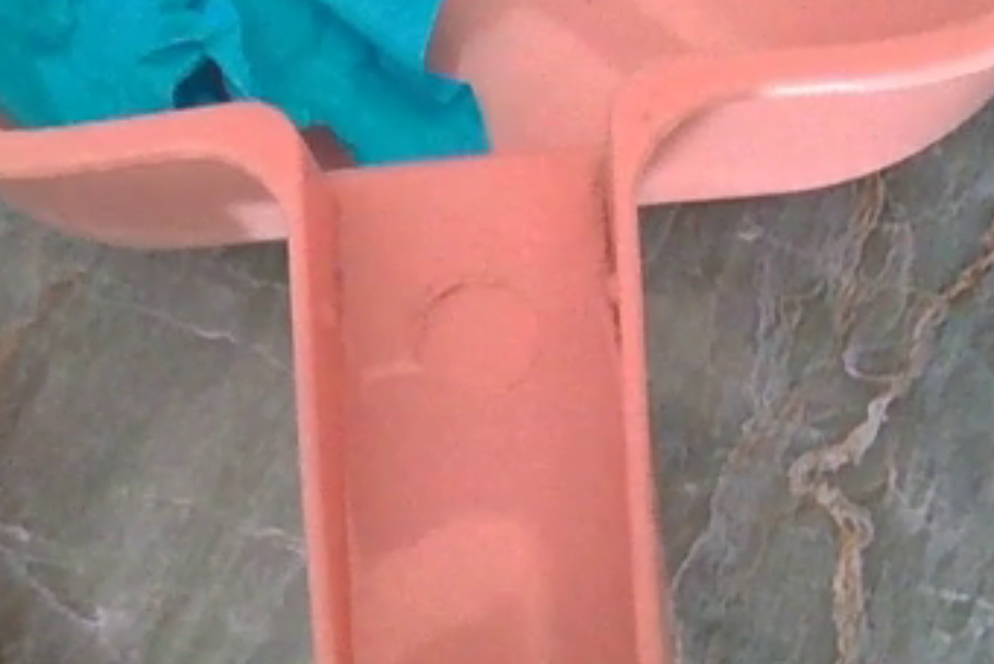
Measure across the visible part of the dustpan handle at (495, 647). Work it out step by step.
Actual span: about 2.4 cm
Edges: (316, 661), (665, 635)
Span in the image = sqrt((665 - 316)^2 + (661 - 635)^2) = 350 px
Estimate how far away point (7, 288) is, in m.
0.131
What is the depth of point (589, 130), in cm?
12.0
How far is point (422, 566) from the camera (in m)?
0.085
